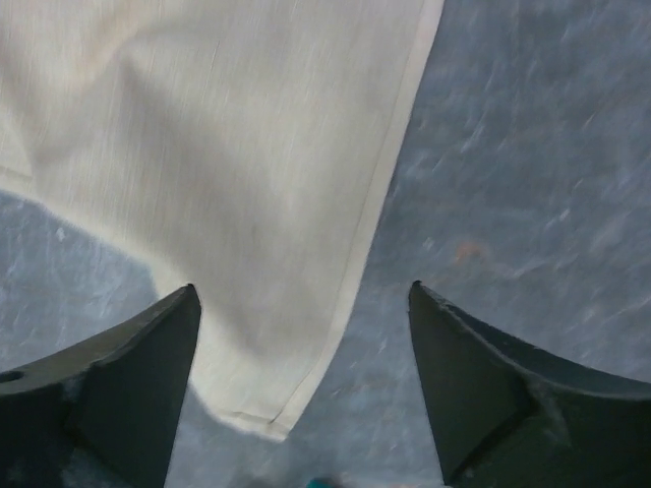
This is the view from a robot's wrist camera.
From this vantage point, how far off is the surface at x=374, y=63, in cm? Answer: 21 cm
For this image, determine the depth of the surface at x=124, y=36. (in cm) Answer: 20 cm
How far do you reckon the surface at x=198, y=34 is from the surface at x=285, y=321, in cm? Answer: 15 cm
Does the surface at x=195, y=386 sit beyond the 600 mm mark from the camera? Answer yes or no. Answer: no
